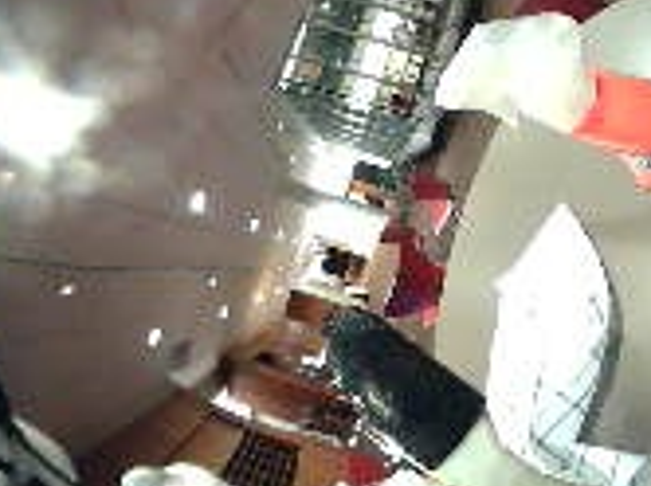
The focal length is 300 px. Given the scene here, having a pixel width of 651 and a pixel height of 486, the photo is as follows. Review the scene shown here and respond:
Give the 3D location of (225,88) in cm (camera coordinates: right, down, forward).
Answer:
(-121.5, -170.1, 311.2)

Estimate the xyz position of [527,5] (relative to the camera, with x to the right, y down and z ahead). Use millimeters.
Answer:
(608, -705, 588)

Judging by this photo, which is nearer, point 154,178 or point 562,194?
point 562,194

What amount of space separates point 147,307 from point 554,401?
12.568 feet

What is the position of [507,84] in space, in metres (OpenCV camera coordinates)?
(0.076, -0.065, 0.099)

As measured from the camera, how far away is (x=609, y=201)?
0.276m

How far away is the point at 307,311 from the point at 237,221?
2.611m

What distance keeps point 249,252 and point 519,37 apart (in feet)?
17.941

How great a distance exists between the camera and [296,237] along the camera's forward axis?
22.337 ft

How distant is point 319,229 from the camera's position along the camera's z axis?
659.7 cm

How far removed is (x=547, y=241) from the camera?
40.5 centimetres

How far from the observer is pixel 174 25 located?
6.717ft

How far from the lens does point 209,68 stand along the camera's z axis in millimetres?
2727

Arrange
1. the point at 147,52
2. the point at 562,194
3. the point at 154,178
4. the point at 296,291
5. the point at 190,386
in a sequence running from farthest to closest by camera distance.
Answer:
the point at 296,291 > the point at 190,386 > the point at 154,178 > the point at 147,52 > the point at 562,194

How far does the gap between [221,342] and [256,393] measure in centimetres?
107.2

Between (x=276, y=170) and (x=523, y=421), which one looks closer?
(x=523, y=421)

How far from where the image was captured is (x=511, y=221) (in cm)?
55.0

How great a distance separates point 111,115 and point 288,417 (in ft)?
15.629

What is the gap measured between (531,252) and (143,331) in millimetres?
3938

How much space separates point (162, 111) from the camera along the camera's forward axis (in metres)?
2.473

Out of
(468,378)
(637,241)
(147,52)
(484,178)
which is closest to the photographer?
(637,241)

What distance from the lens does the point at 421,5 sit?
161.58 inches

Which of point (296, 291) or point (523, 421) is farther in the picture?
point (296, 291)
